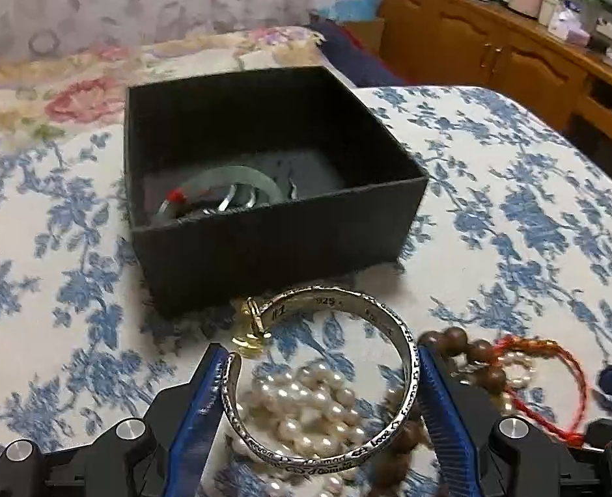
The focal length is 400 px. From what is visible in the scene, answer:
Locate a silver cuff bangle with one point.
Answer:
[323,458]

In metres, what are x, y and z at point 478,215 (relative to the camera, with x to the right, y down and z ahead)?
(0.114, -0.022, 0.248)

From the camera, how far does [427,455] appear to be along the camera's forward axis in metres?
0.142

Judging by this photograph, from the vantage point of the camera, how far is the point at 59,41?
4.844ft

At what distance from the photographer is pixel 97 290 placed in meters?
0.180

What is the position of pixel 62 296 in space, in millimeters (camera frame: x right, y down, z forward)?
(-123, 24, 175)

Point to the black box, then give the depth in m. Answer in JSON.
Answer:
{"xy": [271, 238], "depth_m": 0.162}

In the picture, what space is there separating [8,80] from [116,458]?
1339 millimetres

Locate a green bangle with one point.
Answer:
(226, 179)

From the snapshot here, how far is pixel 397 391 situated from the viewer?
0.522 feet

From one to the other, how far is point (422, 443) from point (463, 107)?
0.333 meters

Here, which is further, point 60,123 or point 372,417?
point 60,123

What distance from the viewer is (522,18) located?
122.4 centimetres

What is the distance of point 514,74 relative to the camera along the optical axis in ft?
3.954

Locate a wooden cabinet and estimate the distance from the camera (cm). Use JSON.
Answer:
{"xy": [507, 48], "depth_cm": 119.3}

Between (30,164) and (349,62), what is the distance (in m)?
1.087

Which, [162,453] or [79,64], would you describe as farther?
[79,64]

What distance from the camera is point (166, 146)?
0.777 ft

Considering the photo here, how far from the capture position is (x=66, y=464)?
2.59 inches

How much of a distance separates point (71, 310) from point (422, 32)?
178.1 centimetres

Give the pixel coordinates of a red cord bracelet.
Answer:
(552, 380)

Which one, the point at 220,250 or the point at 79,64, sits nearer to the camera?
the point at 220,250
